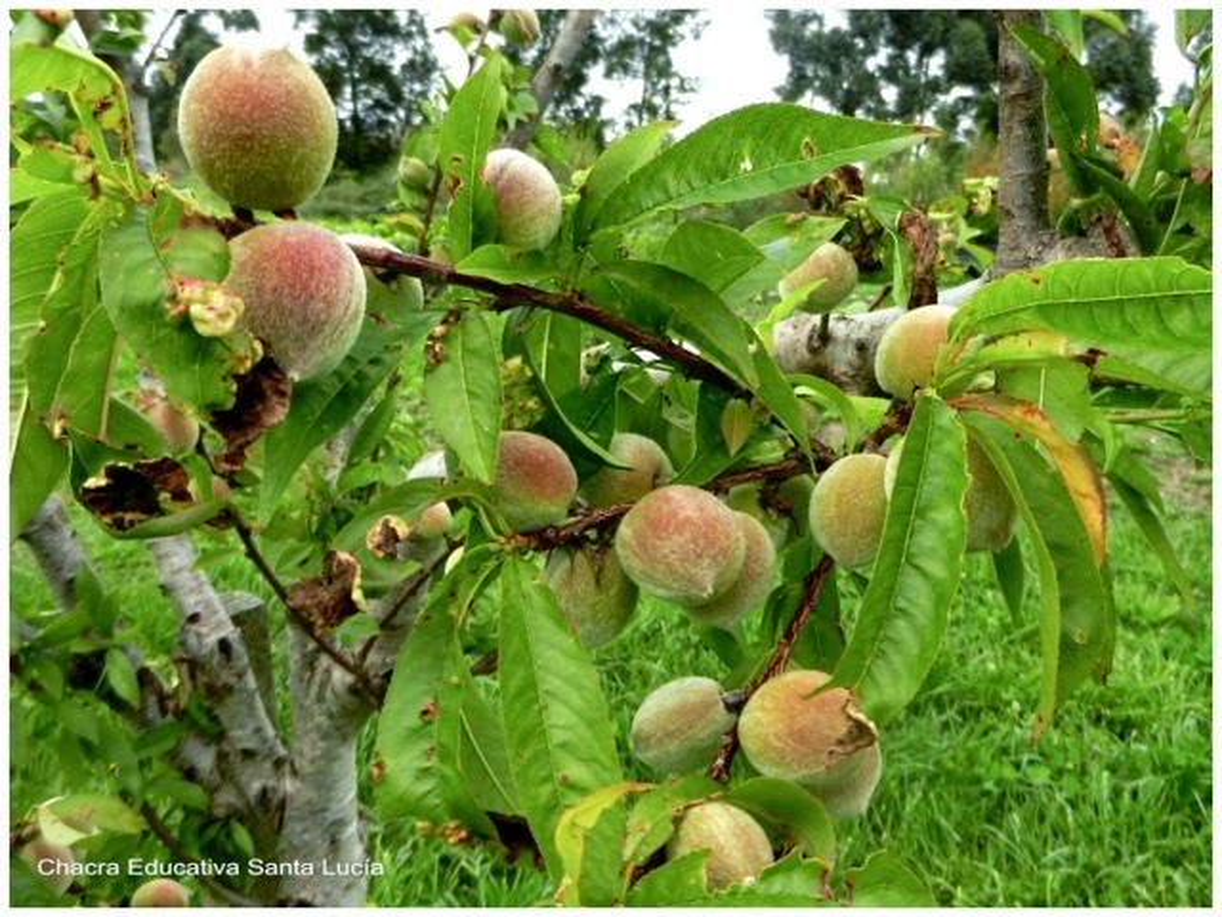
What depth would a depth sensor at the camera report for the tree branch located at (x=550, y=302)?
roughly 48.8 cm
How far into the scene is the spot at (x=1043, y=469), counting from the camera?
roughly 45.9 cm
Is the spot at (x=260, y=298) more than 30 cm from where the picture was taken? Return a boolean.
true
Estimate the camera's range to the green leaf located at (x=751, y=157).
roughly 47.1 cm
